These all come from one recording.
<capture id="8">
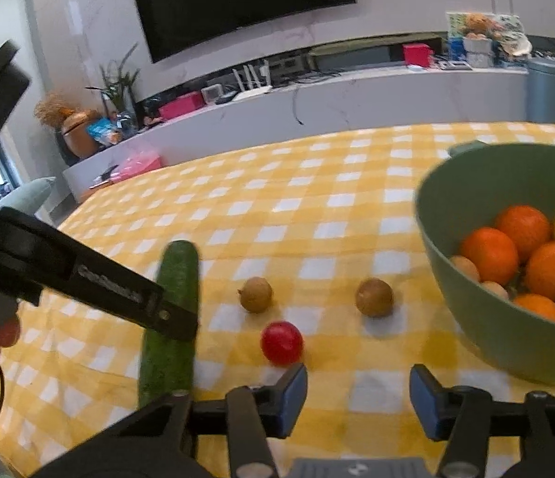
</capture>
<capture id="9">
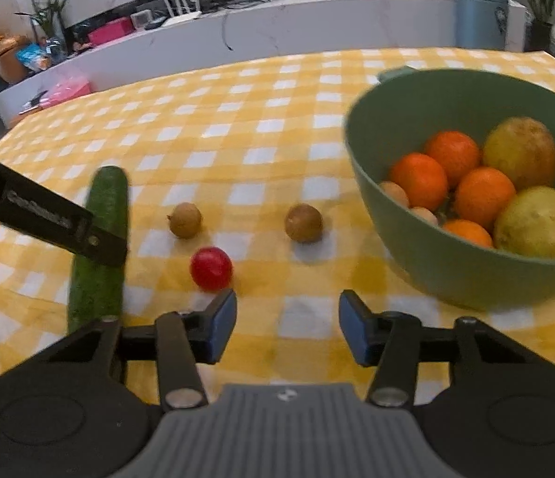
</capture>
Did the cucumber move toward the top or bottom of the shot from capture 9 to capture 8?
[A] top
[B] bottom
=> B
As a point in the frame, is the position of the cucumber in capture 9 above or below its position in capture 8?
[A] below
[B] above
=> B
